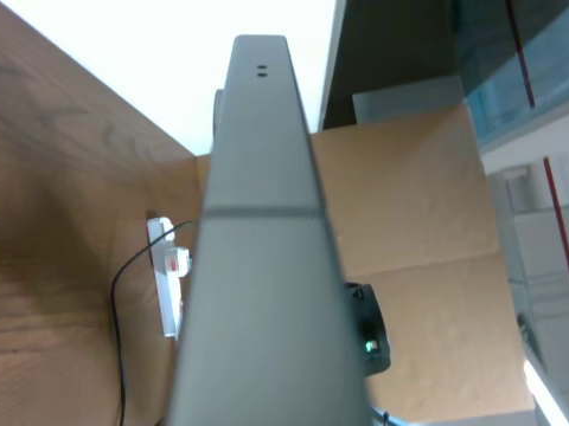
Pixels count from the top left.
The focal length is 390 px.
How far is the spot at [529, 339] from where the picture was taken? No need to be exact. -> Approximately 326 centimetres
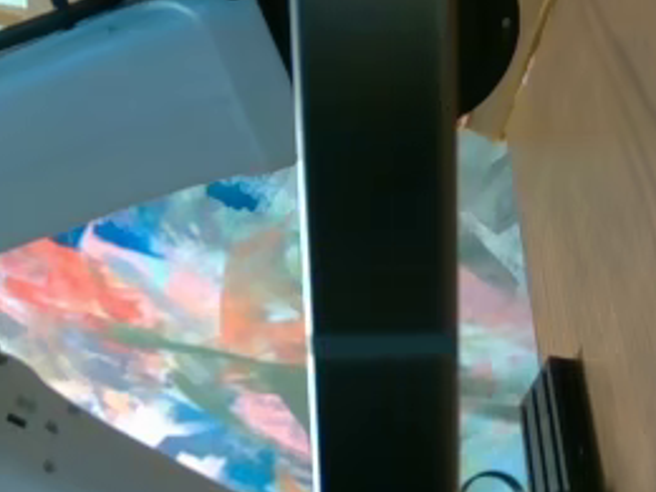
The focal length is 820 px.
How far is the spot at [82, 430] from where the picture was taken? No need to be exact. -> Approximately 34 centimetres
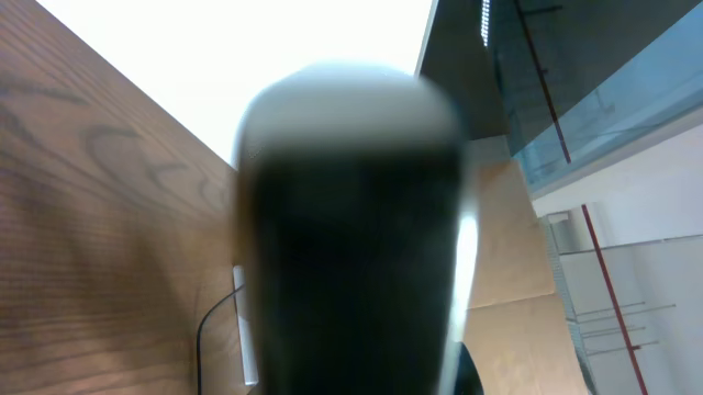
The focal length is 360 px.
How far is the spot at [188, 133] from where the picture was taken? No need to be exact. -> Approximately 57 centimetres
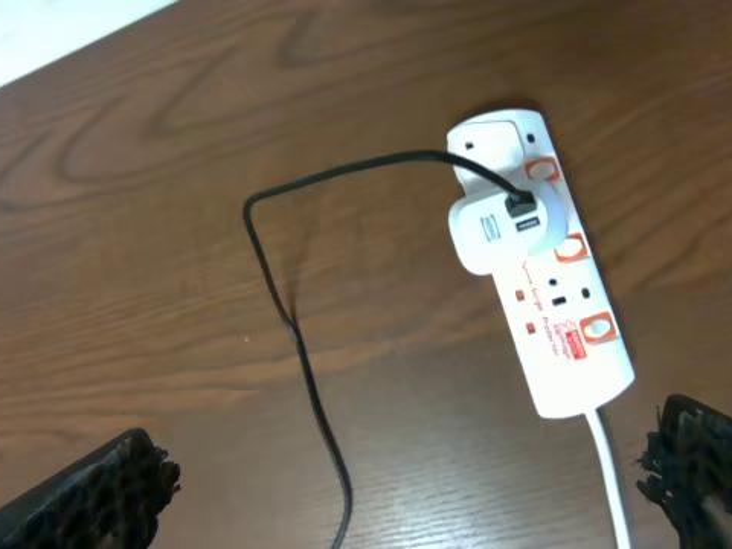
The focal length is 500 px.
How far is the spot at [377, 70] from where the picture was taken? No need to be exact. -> Approximately 38 centimetres
